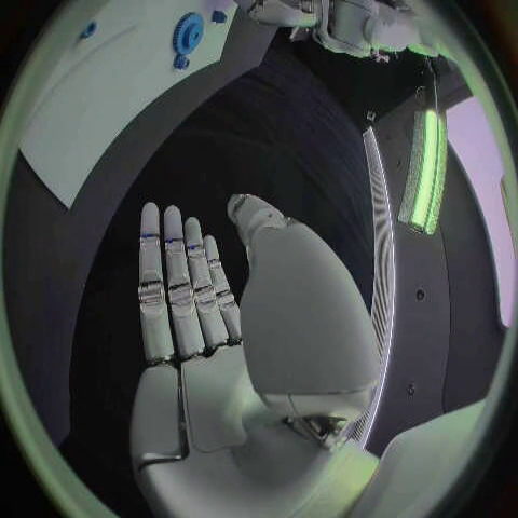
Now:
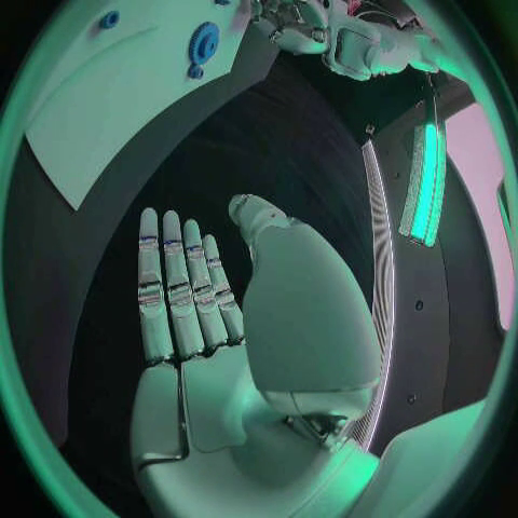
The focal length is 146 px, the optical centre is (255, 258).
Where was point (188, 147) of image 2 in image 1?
[181, 137]
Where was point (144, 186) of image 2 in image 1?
[136, 179]
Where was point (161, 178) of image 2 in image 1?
[153, 170]
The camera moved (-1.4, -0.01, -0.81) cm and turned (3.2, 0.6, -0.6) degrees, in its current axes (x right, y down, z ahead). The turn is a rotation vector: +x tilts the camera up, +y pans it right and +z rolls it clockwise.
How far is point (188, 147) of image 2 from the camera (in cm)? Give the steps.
Match in image 1: (181, 137)
Lens distortion: too large to triangulate
Estimated depth ≈ 30.3 cm
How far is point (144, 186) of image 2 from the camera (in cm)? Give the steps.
Match in image 1: (136, 179)
Lens distortion: too large to triangulate
Estimated depth ≈ 23.7 cm
